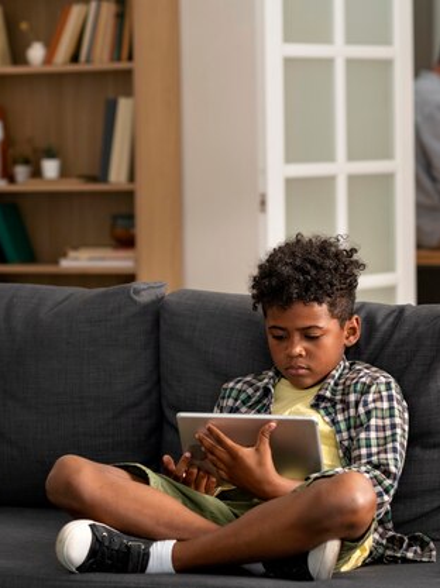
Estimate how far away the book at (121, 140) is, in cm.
539.8
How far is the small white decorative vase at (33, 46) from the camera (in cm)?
548.8
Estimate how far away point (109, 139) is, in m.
5.414
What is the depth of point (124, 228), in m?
5.453
